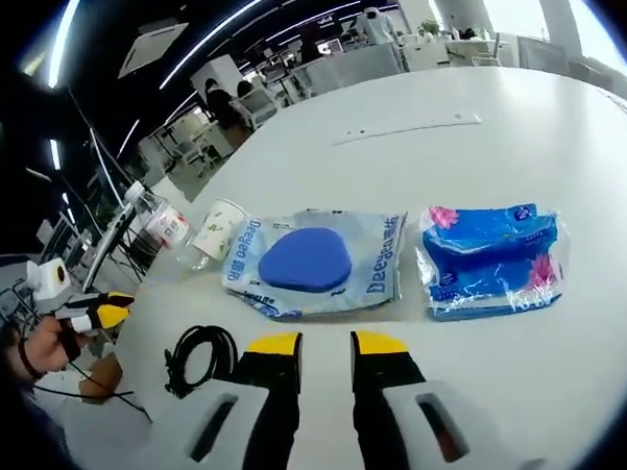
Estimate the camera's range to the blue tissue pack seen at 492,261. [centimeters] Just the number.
12.9
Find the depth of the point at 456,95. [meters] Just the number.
0.367
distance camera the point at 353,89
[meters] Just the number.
0.722
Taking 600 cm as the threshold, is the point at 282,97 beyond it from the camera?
No
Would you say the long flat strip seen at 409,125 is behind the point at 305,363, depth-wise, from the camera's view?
Yes
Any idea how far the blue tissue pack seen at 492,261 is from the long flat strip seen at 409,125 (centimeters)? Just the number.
31.1
